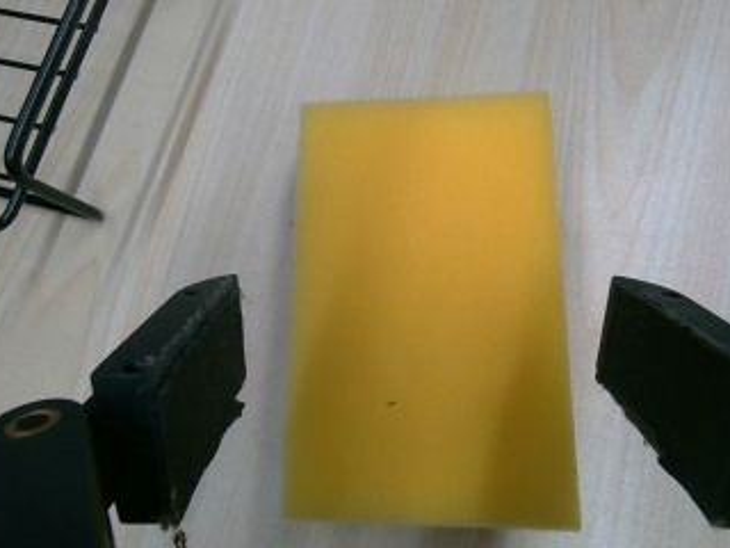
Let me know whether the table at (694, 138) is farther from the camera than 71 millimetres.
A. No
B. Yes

B. Yes

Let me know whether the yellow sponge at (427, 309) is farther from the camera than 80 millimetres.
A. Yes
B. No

A. Yes

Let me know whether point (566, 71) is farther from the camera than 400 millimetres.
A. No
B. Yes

A. No

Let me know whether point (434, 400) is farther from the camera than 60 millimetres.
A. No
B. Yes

B. Yes

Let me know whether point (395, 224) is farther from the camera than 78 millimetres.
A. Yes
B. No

A. Yes

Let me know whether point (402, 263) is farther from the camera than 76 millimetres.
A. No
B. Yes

B. Yes

